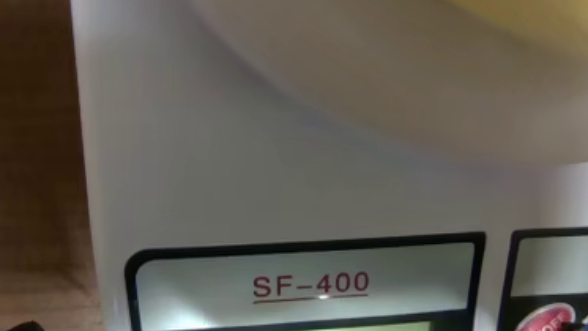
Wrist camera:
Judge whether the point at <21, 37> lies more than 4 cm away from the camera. yes
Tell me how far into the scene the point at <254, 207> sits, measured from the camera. 9.2 cm
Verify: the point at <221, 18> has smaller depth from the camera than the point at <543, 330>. yes
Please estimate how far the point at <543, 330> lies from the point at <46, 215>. 11.0 cm
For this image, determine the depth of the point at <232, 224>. 9.3 cm
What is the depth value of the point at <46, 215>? 11.1 cm
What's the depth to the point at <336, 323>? 10.0 cm
